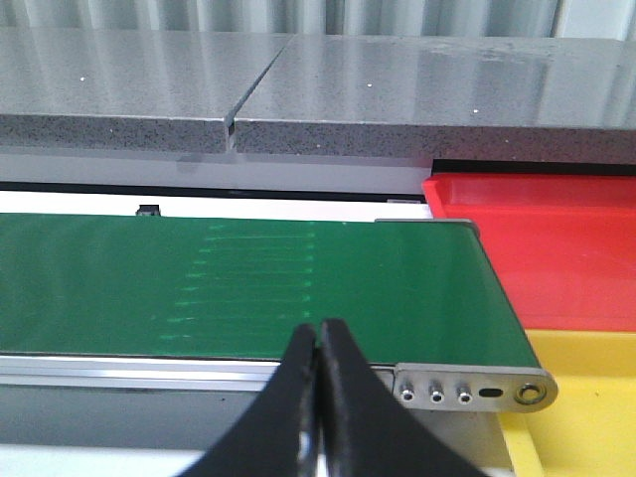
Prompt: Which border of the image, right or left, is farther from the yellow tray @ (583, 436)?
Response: left

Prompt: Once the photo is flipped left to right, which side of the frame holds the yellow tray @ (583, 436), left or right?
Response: left

